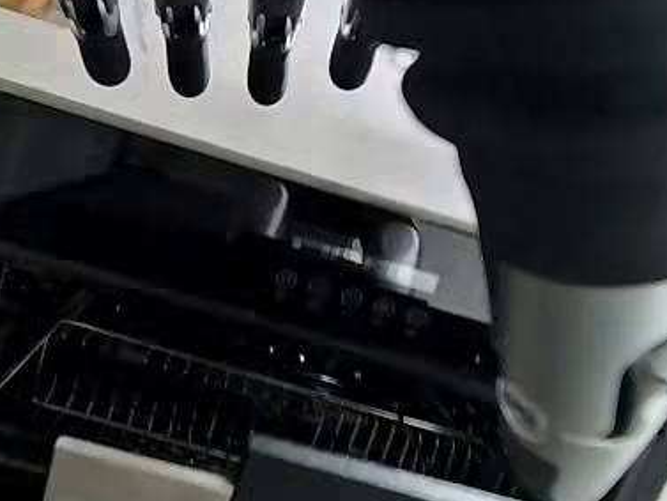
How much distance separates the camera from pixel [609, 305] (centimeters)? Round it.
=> approximately 9 cm
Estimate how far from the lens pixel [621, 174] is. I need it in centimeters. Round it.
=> approximately 7 cm
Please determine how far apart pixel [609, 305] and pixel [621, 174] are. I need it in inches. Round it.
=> approximately 1 in
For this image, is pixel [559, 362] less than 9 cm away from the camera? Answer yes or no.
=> no
